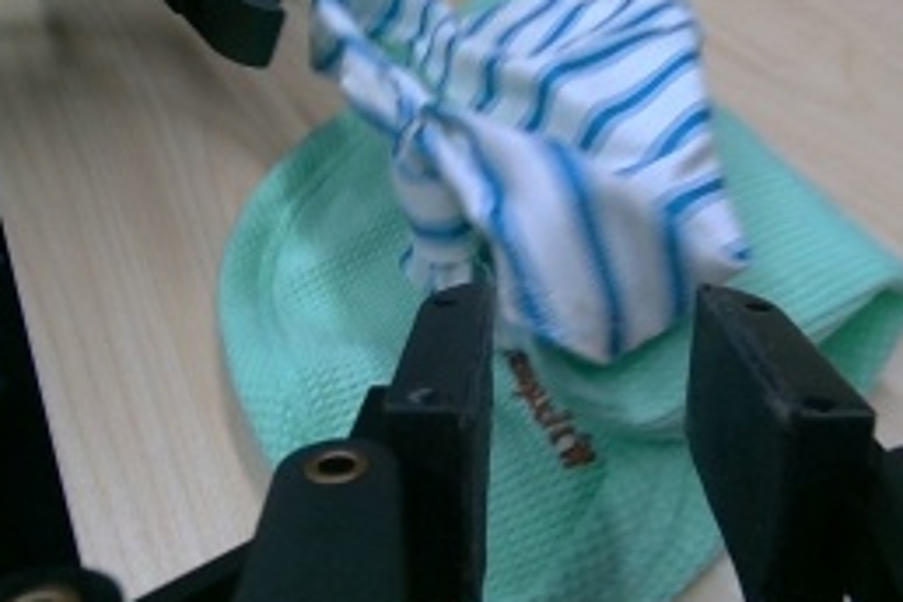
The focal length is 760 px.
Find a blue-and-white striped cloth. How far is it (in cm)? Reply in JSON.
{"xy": [537, 103], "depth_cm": 15.0}
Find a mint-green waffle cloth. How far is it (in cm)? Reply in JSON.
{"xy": [603, 533], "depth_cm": 14.5}
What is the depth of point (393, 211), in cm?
21.2
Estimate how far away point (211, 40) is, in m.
0.180
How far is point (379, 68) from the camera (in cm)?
16.1
